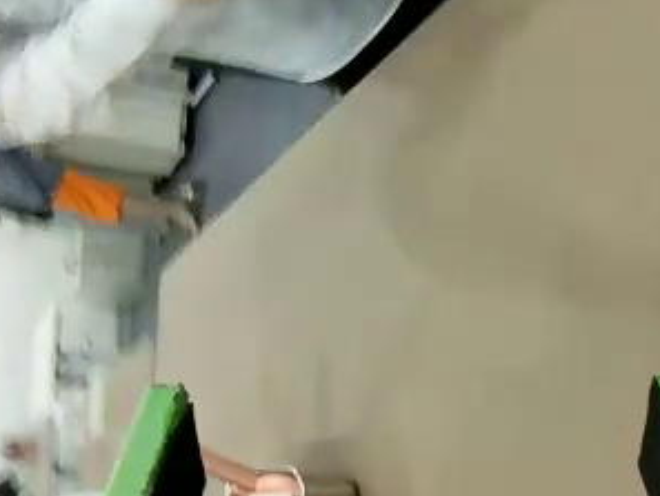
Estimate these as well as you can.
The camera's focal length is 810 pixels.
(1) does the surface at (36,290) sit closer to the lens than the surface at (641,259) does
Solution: no
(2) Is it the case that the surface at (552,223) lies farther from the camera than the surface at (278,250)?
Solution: no
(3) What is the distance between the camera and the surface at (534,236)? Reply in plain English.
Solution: 0.504 metres.
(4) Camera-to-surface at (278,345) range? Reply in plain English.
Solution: Looks like 0.847 metres.
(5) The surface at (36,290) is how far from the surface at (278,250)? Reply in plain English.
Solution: That's roughly 5.148 metres.
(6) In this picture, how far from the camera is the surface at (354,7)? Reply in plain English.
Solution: 0.798 metres from the camera.
